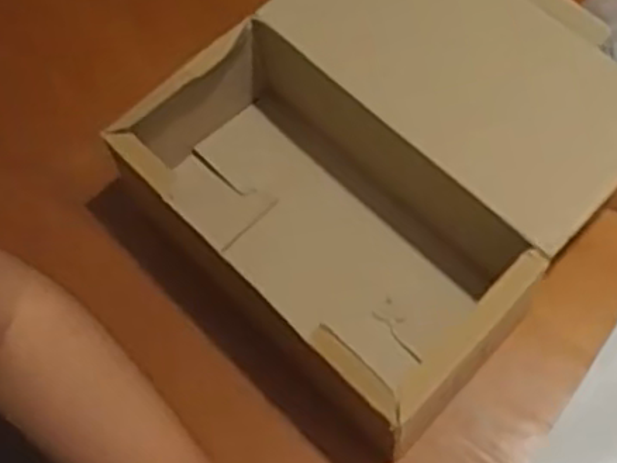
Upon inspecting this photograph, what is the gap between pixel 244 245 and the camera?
0.655m

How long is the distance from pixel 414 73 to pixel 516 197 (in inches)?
5.51

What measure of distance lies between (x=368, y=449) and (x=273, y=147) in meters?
0.231

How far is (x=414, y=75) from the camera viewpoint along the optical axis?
2.110 feet

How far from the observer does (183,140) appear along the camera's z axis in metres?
0.670

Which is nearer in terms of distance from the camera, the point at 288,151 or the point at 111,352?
the point at 111,352

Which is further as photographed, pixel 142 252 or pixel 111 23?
pixel 111 23

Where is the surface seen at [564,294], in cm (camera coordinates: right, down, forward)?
(18.0, 4.4, 61.5)

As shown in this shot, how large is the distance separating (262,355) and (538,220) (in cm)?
21.0

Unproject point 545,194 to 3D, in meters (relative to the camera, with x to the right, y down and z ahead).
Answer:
(0.150, -0.023, 0.550)

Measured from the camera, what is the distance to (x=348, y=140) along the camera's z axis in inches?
24.48

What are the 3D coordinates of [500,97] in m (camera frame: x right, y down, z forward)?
(0.138, -0.096, 0.623)

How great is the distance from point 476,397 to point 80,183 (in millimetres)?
327

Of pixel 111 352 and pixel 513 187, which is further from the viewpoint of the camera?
pixel 513 187

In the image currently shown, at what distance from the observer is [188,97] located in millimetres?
643

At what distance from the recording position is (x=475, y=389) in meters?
0.594

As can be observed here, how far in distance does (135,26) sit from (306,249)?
10.00 inches

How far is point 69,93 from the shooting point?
27.82 inches

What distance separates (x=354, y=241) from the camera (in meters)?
0.636

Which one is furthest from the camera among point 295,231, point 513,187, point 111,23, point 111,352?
point 111,23

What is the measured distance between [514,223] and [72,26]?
0.418 meters

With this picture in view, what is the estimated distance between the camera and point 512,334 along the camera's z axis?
608 mm

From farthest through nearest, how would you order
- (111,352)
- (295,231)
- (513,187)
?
(295,231) > (513,187) > (111,352)
